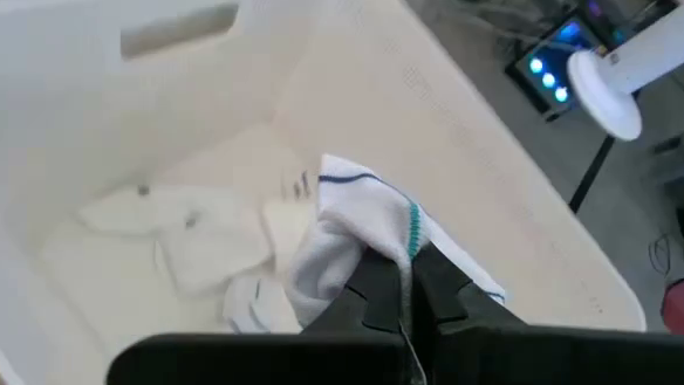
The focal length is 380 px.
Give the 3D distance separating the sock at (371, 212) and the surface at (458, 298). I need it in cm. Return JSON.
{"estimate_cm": 3.8}
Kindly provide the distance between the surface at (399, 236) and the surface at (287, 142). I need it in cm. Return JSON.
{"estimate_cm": 36.3}
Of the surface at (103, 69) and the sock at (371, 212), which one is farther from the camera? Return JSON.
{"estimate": "surface at (103, 69)"}
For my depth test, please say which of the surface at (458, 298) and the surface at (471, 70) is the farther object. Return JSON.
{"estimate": "surface at (471, 70)"}
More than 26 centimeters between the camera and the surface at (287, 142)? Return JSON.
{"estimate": true}
